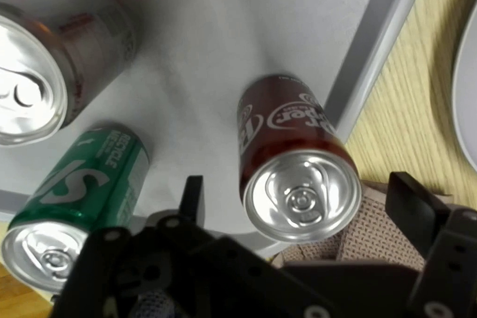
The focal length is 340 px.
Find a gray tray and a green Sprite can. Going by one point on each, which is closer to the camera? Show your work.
Gray tray: at (229, 34), depth ≈ 22.0 cm
Green Sprite can: at (82, 201), depth ≈ 17.6 cm
Compare the depths: 17.6 < 22.0
Closer: green Sprite can
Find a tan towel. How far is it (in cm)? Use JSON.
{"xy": [370, 239], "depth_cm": 26.6}
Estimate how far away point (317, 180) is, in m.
0.15
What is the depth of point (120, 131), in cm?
24.1
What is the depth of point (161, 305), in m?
0.31
